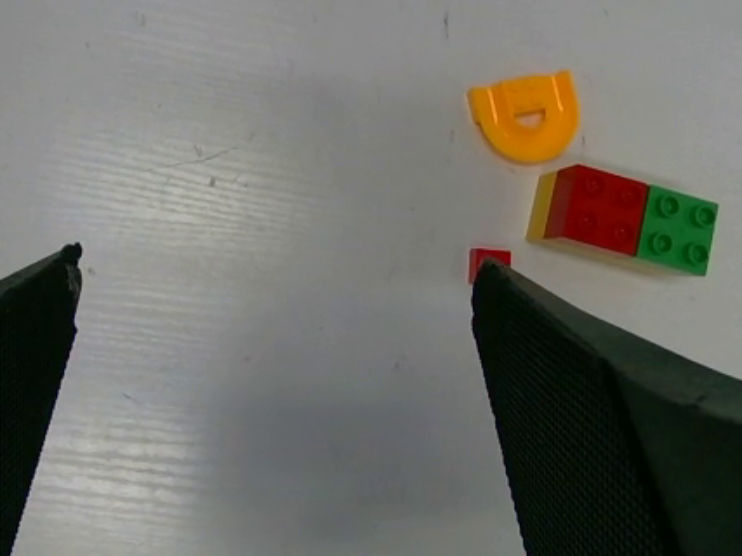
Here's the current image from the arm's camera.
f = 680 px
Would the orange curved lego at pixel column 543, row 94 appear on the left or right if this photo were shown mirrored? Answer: left
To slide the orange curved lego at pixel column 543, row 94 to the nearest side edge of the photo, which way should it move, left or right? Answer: right
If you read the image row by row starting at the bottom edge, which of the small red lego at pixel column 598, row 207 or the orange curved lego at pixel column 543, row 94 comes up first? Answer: the small red lego
